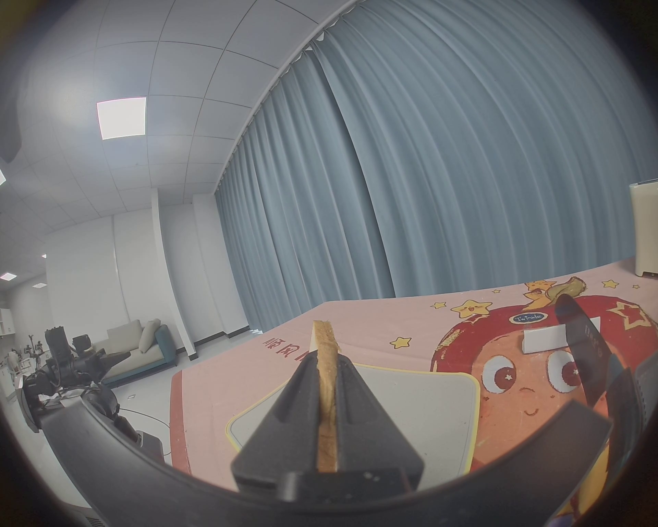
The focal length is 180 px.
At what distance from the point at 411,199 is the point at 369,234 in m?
0.310

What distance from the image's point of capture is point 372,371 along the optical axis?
0.729ft

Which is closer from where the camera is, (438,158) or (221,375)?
(221,375)

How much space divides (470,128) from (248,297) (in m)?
3.142

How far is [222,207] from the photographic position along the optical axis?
2846 mm

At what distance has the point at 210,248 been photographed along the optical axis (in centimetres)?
293.9

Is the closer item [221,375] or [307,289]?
[221,375]

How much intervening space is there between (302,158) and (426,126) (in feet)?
2.985

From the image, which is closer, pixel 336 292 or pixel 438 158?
pixel 438 158

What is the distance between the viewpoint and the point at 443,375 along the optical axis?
16.7 cm

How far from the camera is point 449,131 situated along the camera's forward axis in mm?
616

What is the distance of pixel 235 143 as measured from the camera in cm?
204.4

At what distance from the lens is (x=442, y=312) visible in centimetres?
32.2

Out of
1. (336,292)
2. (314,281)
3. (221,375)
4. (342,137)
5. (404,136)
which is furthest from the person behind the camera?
(314,281)

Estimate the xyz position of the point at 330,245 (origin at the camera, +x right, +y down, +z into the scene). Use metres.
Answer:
(0.008, -0.129, 1.283)

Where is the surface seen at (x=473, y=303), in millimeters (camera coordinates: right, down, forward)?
(296, 83, 302)

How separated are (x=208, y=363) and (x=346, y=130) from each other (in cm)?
134.0

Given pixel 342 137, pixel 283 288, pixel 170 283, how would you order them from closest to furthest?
pixel 342 137 < pixel 283 288 < pixel 170 283

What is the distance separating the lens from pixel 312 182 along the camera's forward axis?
1.259 metres

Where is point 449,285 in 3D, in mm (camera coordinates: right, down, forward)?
(620, 116, 817)

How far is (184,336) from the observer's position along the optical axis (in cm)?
203.8

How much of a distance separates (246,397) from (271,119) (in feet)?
7.029

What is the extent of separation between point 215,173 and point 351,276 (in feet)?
9.711
